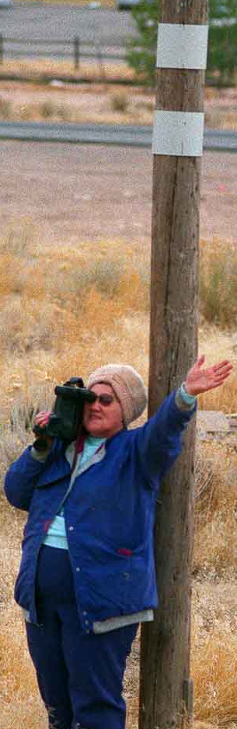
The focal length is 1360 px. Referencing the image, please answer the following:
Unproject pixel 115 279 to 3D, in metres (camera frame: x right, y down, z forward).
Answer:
(-0.02, -0.67, 10.64)

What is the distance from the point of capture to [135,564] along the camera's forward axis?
3.68 metres

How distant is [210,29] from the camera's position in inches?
1356

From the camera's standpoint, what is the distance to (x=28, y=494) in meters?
3.87

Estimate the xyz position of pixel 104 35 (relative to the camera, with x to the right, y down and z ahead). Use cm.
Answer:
(-61, -1446, 5963)

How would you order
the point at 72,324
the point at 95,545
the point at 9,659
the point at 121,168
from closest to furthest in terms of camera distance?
the point at 95,545 < the point at 9,659 < the point at 72,324 < the point at 121,168

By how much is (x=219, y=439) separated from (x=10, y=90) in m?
30.4

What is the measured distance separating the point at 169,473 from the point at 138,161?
18.9 metres

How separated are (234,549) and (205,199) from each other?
42.7ft

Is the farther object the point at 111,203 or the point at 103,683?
the point at 111,203

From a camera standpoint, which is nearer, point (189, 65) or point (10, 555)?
point (189, 65)

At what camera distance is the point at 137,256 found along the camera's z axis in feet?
40.5

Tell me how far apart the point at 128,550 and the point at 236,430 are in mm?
3406

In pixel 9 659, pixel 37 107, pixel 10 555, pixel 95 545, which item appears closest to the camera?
pixel 95 545

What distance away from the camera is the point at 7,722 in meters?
3.97

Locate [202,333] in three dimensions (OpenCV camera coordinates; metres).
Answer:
(0.59, -0.22, 9.52)

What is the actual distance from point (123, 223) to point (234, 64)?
82.1 ft

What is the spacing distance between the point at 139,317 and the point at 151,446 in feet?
20.8

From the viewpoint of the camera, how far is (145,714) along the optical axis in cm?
414

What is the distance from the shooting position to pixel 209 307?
10.3 metres

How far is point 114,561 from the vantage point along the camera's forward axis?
3.67 m

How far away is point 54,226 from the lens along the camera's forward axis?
15508 mm

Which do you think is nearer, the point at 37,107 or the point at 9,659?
the point at 9,659
